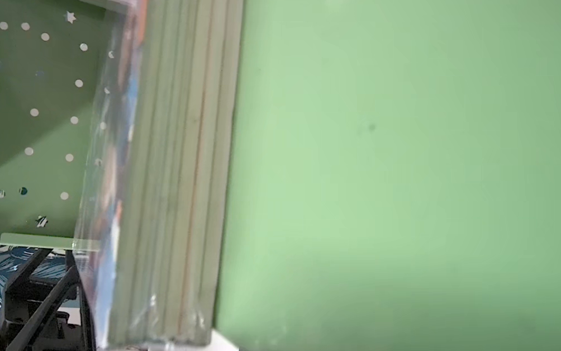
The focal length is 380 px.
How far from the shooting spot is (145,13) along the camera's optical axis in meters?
0.088

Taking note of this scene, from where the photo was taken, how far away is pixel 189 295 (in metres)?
0.089

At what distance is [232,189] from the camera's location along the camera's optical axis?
9.4 centimetres

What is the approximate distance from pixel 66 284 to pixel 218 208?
242 millimetres

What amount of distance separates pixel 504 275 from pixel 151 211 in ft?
0.229

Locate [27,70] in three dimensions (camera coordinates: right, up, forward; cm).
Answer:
(-20.4, 8.0, 28.2)

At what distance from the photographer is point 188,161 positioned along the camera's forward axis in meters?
0.091

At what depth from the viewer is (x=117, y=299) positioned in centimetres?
8.0

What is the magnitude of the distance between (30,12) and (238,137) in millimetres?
295

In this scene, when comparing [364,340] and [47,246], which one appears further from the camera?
[47,246]

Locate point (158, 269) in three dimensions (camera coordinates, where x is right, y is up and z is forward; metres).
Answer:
(-0.029, -0.021, 0.086)

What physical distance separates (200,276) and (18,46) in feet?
0.965

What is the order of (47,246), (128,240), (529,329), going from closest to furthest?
(529,329) < (128,240) < (47,246)

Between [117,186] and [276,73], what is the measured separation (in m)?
0.047

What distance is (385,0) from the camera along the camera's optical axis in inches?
2.11

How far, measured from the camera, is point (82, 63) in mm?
304

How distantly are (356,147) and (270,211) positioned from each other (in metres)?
0.027

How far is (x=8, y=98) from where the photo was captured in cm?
27.3

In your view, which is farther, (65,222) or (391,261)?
(65,222)

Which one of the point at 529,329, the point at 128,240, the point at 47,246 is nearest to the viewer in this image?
the point at 529,329

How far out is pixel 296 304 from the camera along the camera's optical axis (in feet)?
0.214

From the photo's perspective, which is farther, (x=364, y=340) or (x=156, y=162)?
(x=156, y=162)

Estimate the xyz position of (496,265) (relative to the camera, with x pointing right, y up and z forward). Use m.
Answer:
(0.021, -0.008, 0.040)
